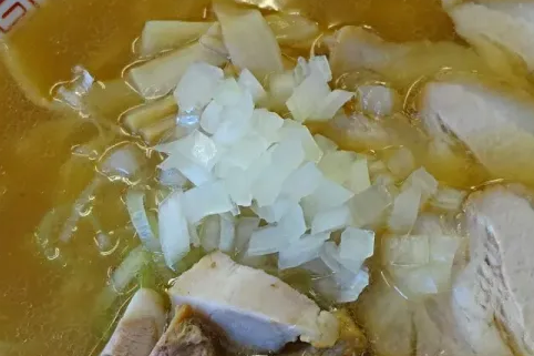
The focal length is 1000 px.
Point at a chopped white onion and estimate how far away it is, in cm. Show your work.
Position in the image: (173, 230)
Edges: (172, 194), (175, 265)
Size in the image = √((175 - 172)² + (265 - 194)²) = 71 px
Actual size ≈ 1.6 cm
Distance = focal length × actual size / size in the image = 1000 × 1.6 / 71 = 22.5 cm
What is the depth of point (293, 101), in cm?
23.6
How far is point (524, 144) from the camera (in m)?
0.24
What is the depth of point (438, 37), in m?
0.26
